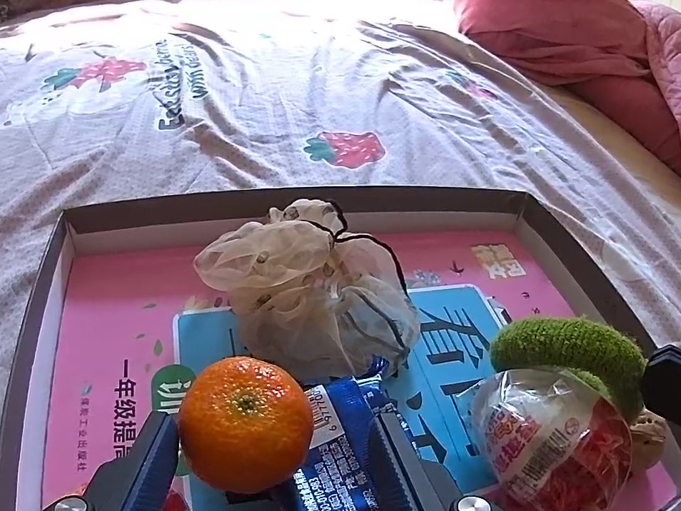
With the gripper opened to 0.069 m, will the orange near x=246, y=416 fit between the fingers? Answer: yes
